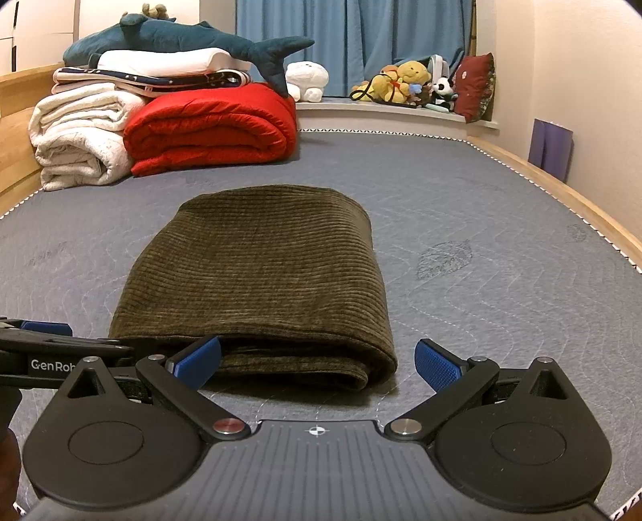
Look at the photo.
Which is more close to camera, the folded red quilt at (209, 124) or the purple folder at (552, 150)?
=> The folded red quilt
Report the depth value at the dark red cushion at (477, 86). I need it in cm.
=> 122.2 cm
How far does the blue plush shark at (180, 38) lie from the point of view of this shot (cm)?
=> 81.4 cm
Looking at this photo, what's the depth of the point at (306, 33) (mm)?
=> 1647 mm
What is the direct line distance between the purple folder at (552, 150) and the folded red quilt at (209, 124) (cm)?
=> 145.7 cm
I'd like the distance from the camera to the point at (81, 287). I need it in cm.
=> 38.8 cm
